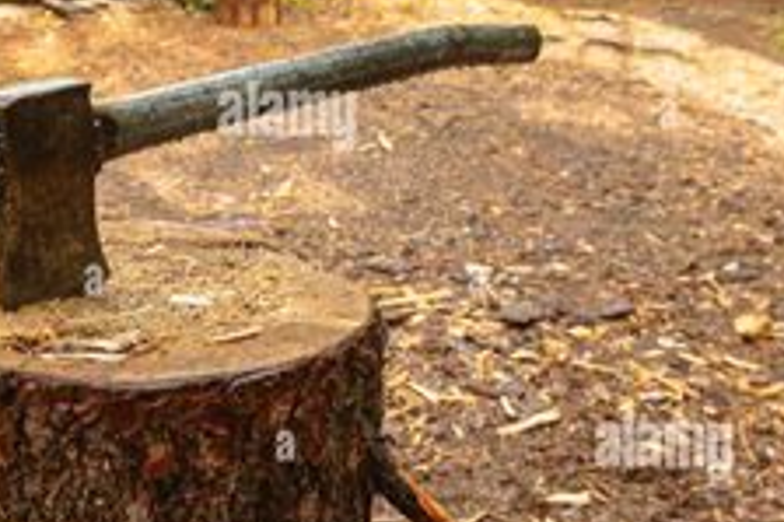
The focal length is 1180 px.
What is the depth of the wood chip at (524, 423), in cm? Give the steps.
Edges: (496, 434), (561, 414)
Real size ≈ 26.0 cm
Size in the image = sqrt((561 - 496)^2 + (434 - 414)^2) = 68 px
Depth = focal length * real size / size in the image = 1180 * 26.0 / 68 = 451.2 cm
